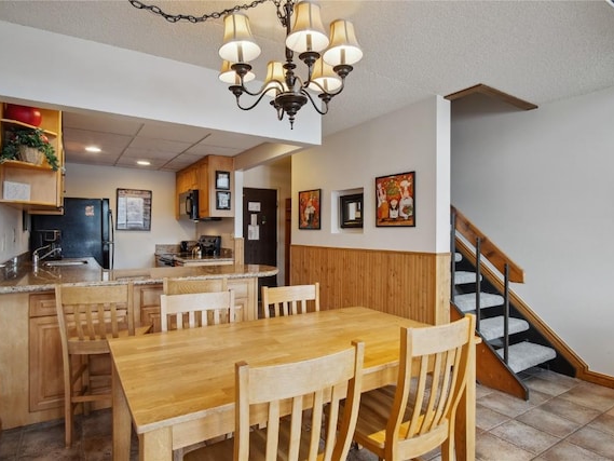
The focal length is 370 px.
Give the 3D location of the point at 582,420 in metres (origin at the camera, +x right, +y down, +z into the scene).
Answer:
(1.84, 1.27, 2.48)

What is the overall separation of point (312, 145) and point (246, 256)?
3289mm

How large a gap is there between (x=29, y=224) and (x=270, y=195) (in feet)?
11.1

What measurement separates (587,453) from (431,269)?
5.02 feet

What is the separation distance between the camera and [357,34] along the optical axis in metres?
2.25

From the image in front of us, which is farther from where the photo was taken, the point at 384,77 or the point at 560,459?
the point at 384,77

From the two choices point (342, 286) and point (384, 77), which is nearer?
point (384, 77)

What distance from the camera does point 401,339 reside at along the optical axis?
4.20 feet

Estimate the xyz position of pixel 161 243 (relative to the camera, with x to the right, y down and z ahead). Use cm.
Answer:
(-224, 20, 574)

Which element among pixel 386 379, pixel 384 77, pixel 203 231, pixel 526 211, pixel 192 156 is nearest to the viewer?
pixel 386 379

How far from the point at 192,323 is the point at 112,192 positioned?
4.16 meters

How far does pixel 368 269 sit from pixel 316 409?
2.89 m

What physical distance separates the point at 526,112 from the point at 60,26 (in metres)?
3.84

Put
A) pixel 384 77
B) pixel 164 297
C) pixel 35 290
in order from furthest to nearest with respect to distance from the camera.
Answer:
pixel 384 77
pixel 35 290
pixel 164 297

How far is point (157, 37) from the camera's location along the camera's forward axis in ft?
7.63

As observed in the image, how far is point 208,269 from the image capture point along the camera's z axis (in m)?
3.32

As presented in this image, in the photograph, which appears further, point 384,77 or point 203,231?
point 203,231

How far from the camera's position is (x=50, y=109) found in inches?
98.0

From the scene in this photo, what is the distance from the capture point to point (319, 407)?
3.46 feet

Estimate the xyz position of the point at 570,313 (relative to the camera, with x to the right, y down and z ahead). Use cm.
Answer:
(235, 74, 331)

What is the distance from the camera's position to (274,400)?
974 millimetres

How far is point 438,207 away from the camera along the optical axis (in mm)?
3185

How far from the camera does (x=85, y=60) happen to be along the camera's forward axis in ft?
7.84
